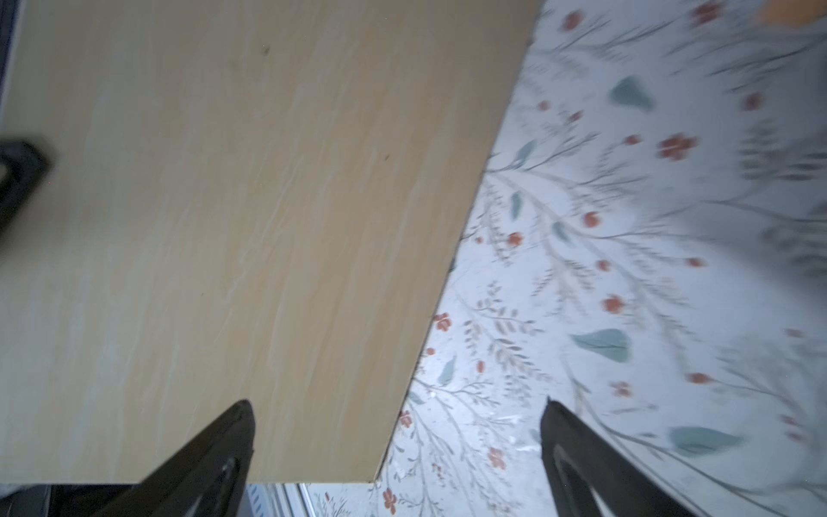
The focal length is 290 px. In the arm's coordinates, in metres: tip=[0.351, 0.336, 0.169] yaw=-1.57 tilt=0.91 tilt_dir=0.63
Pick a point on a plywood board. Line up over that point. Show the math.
Plywood board: at (228, 248)
Going straight down, the gripper lands at: (528, 368)
Error right in the image: about -0.146 m
Error up in the image: about 0.074 m
Image right, in the arm's axes = (cos(yaw), sin(yaw)) = (cos(-1.57), sin(-1.57)) = (0.001, -1.000)
Image up, in the arm's axes = (-sin(yaw), cos(yaw)) = (1.000, 0.001)
Move = error right * image right + error up * image up = -0.146 * (0.001, -1.000) + 0.074 * (1.000, 0.001) = (0.074, 0.146) m
New position = tip + move = (0.351, 0.336) + (0.074, 0.146) = (0.425, 0.482) m
Distance to move = sqrt(0.074^2 + 0.146^2) = 0.164 m
Already lined up (within 0.02 m)? 0.164 >= 0.02, so no
